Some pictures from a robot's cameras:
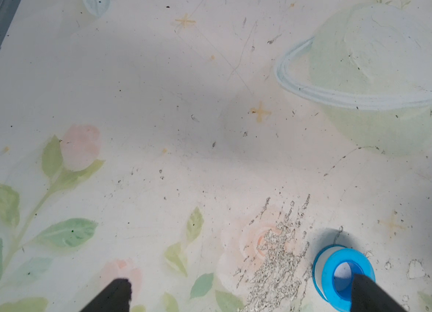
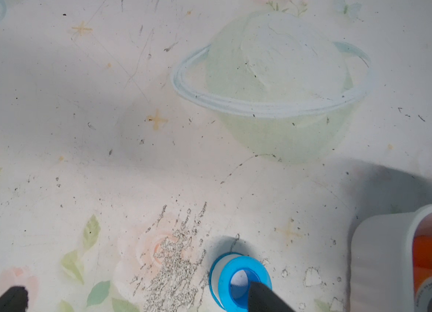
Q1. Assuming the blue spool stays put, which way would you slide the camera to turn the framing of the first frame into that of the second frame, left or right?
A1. right

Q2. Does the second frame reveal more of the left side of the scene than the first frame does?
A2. no

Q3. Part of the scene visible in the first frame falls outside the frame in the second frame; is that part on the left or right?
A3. left

